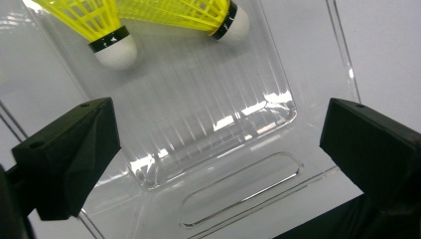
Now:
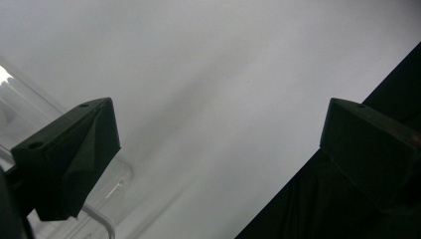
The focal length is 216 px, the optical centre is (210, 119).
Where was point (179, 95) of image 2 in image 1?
[358, 66]
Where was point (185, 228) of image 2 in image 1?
[305, 182]
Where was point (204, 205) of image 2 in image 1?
[328, 169]
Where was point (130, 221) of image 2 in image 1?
[271, 159]
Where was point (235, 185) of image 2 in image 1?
hidden
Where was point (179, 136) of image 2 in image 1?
hidden
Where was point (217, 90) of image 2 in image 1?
[387, 74]
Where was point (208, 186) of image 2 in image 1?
hidden
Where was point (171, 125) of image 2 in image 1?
[339, 90]
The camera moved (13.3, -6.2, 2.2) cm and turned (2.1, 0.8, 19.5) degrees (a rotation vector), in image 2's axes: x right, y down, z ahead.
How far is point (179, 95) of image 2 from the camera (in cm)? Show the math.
In image 1: (358, 66)
Lens distortion: small
Without the rotation = (358, 66) rotated by (-2.1, -0.8, -19.5) degrees = (328, 30)
Shift in x = 328 - 179 = 149 px
Pixels from centre = 328 - 210 = 118 px
Depth = (focal length * move right - pixels from centre * move ahead) / shift = (216 * 13.3 - 118 * 2.2) / 149 = (2872.8 - 259.6) / 149 = 2613.2 / 149 = 17.5 cm
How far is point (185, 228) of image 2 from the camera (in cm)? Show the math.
In image 1: (305, 182)
Lens distortion: small
Without the rotation = (305, 182) rotated by (-2.1, -0.8, -19.5) degrees = (319, 155)
Shift in x = 319 - 185 = 134 px
Pixels from centre = 319 - 210 = 109 px
Depth = (focal length * move right - pixels from centre * move ahead) / shift = (216 * 13.3 - 109 * 2.2) / 134 = (2872.8 - 239.8) / 134 = 2633 / 134 = 19.6 cm
